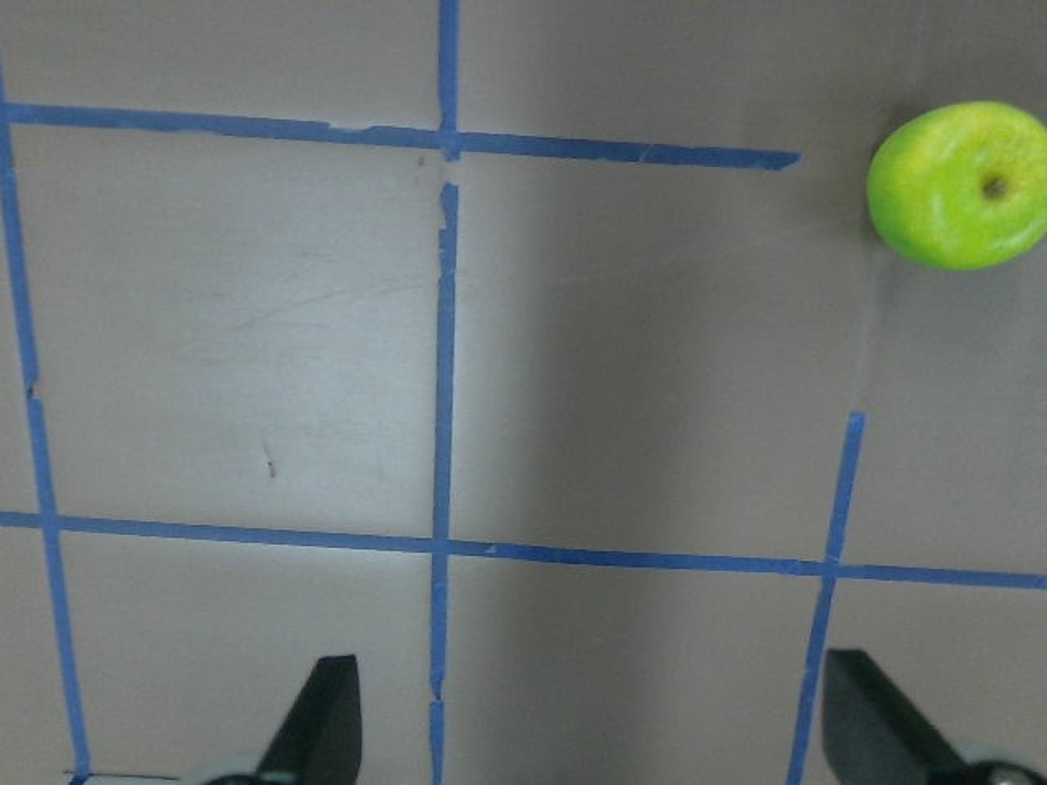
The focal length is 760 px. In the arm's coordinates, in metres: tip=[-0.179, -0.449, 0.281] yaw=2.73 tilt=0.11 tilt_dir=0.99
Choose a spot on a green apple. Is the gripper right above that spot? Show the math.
Green apple: at (957, 179)
Going straight down, the gripper lands at: (560, 387)
Error right in the image ≈ 0.186 m
Error up in the image ≈ 0.109 m
Image right, in the arm's axes = (cos(yaw), sin(yaw)) = (cos(2.73), sin(2.73)) = (-0.916, 0.400)
Image up, in the arm's axes = (-sin(yaw), cos(yaw)) = (-0.400, -0.916)
Move = error right × image right + error up × image up = 0.186 × (-0.916, 0.400) + 0.109 × (-0.400, -0.916) = (-0.214, -0.025) m
Goal = tip + move = (-0.179, -0.449) + (-0.214, -0.025) = (-0.393, -0.474) m
Distance to move = √((-0.214)² + (-0.025)²) = 0.215 m
Lined up (within 0.02 m)? 0.215 ≥ 0.02, so no
